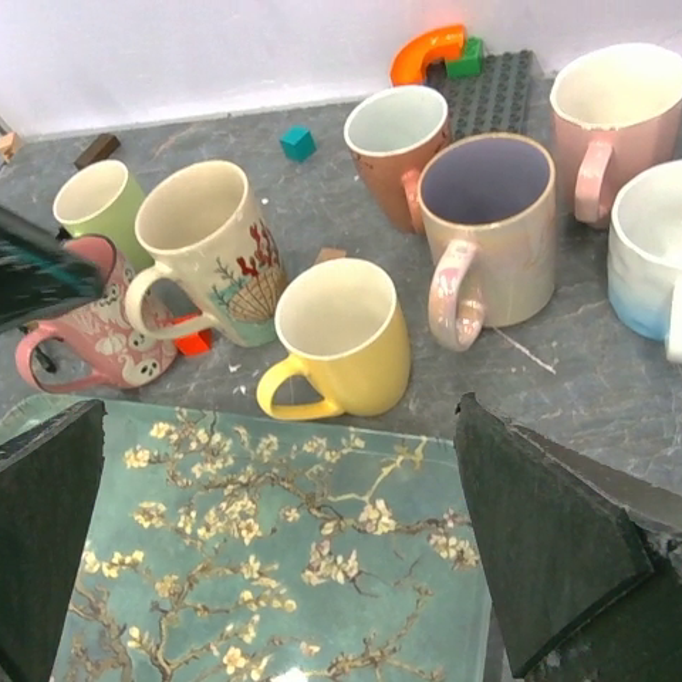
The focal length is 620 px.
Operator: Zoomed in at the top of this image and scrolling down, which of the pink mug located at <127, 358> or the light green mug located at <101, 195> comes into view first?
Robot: the light green mug
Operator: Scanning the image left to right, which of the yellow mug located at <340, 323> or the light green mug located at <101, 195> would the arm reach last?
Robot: the yellow mug
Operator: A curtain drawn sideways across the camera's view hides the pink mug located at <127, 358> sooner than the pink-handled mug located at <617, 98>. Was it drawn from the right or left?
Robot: left
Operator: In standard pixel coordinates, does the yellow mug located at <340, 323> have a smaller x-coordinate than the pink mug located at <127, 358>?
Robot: no
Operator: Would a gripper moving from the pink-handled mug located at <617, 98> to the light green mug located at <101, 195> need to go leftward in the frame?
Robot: yes
